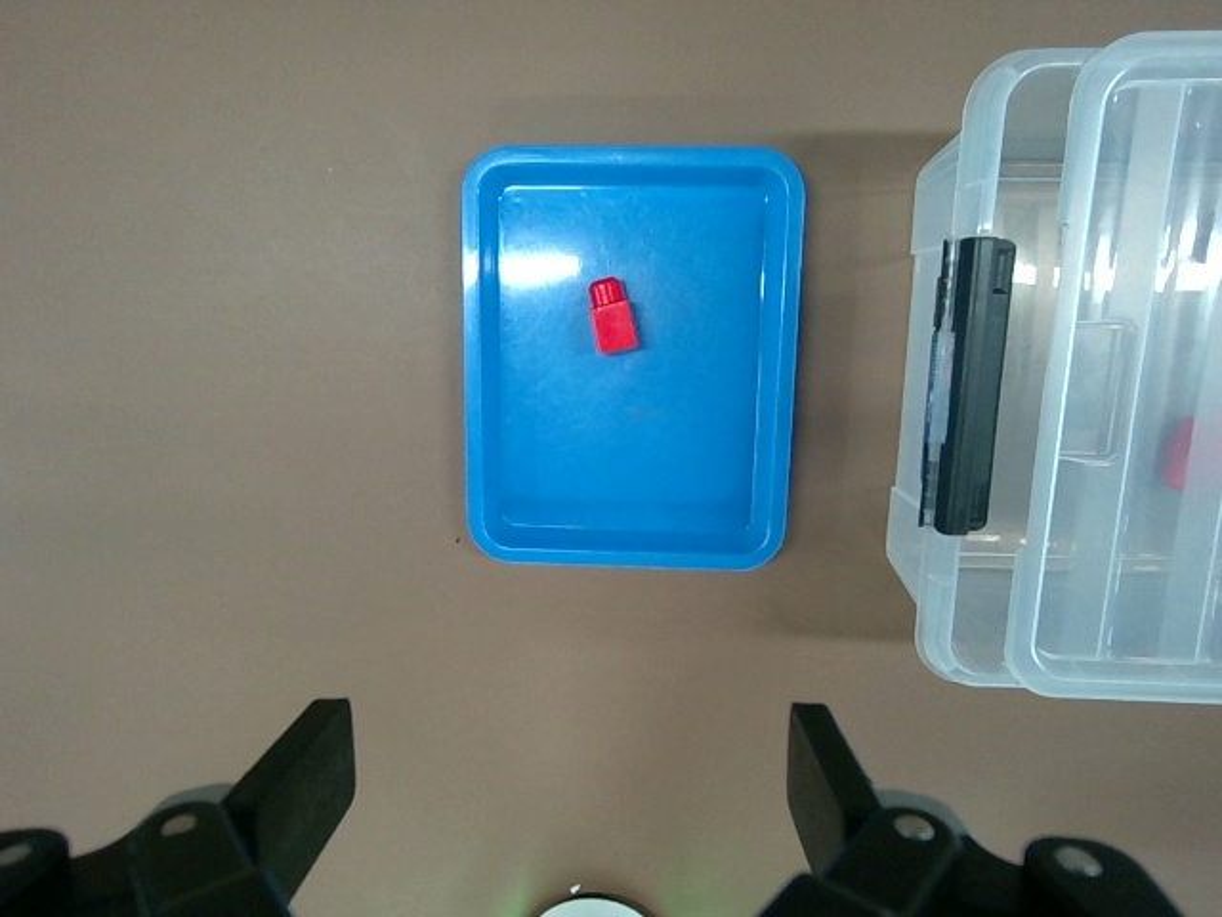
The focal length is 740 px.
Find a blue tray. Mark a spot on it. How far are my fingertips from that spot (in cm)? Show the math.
Where the fingertips would meet: at (570, 746), depth ~ 16.4 cm
Blue tray: at (642, 457), depth ~ 63.4 cm
Forward = object depth - fingertip depth = 63.4 - 16.4 = 47.0 cm
Right of the fingertips ~ 3.2 cm
Down from the fingertips ~ -7.0 cm
Distance = sqrt(forward**2 + right**2 + down**2) = sqrt(47.0**2 + 3.2**2 + (-7.0)**2) = 47.6 cm
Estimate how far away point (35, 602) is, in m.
0.69
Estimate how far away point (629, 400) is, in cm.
62.5
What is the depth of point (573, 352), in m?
0.62
